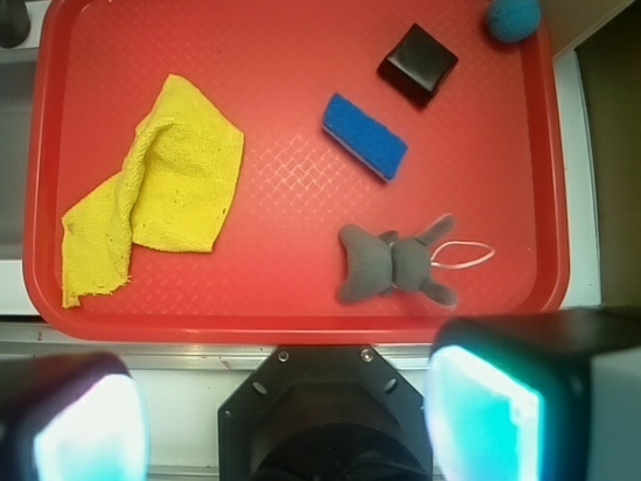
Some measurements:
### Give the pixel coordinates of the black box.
x=417, y=65

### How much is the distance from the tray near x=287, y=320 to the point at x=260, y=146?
13.5cm

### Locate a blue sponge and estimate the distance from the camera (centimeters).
x=364, y=134, 28.5cm

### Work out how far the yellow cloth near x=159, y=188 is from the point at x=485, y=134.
26.1cm

